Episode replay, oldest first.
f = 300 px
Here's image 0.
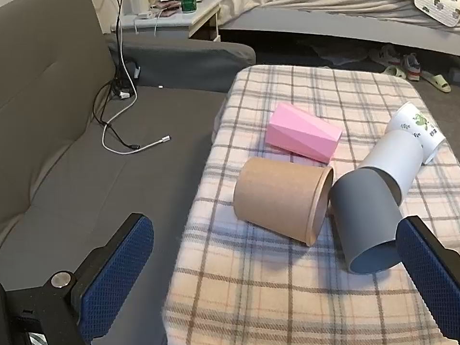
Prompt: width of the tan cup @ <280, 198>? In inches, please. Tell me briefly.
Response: About 2.9 inches, judging by the image.

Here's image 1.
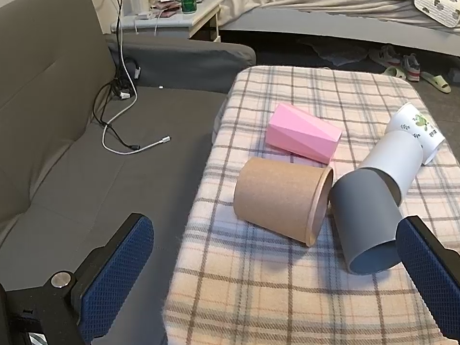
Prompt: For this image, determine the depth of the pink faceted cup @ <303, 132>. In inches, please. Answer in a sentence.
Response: It's roughly 15.7 inches from the lens.

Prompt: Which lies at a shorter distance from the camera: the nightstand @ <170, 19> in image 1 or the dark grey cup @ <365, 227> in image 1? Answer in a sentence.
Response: That's the dark grey cup.

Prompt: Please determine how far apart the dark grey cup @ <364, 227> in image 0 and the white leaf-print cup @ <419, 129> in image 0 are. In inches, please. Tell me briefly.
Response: ~8.4 inches

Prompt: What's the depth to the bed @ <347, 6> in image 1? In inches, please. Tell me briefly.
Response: 58.1 inches.

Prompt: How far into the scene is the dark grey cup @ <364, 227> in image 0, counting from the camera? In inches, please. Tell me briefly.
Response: About 10.3 inches from the camera.

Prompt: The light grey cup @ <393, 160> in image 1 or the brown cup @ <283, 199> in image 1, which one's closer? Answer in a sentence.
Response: I'd say the brown cup.

